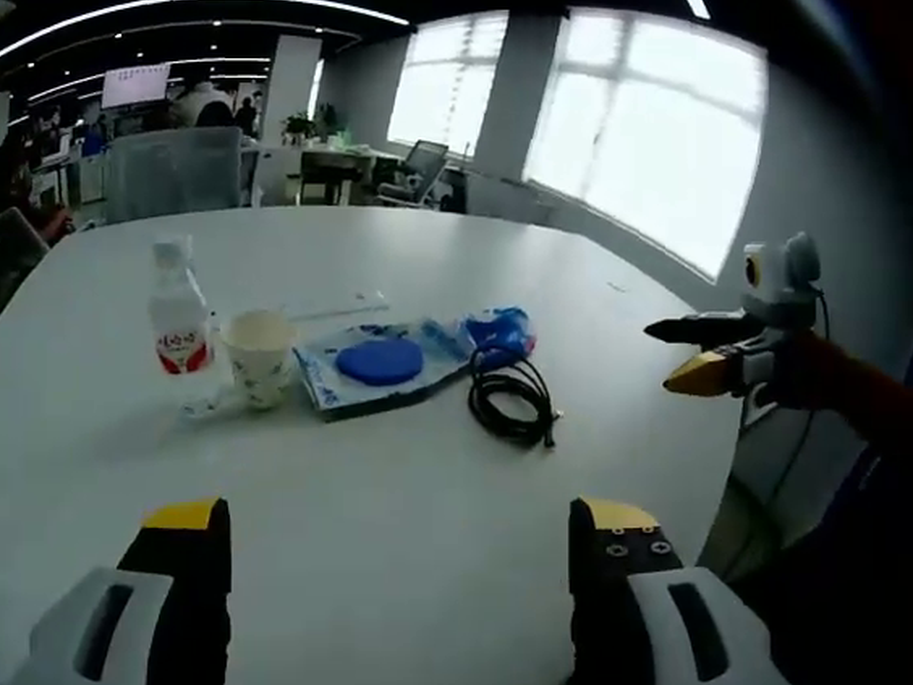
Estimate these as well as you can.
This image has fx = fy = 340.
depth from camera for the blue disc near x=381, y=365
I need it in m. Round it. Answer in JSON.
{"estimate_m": 0.39}
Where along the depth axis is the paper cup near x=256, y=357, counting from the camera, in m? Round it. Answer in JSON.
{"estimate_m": 0.30}
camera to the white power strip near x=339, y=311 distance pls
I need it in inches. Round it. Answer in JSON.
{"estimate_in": 19}
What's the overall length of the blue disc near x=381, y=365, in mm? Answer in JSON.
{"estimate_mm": 101}
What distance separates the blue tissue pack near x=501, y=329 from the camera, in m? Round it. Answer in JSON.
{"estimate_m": 0.47}
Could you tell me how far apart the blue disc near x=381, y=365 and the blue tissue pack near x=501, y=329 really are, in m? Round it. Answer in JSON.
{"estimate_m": 0.18}
